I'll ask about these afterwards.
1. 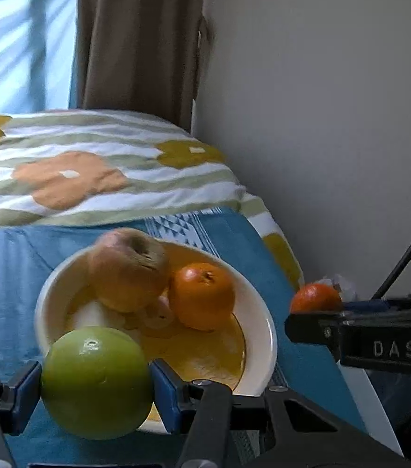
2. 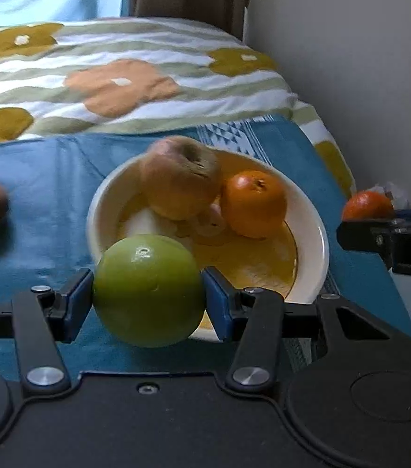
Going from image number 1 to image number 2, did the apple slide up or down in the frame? up
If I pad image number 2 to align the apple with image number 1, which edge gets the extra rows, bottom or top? top
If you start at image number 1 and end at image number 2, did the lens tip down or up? down
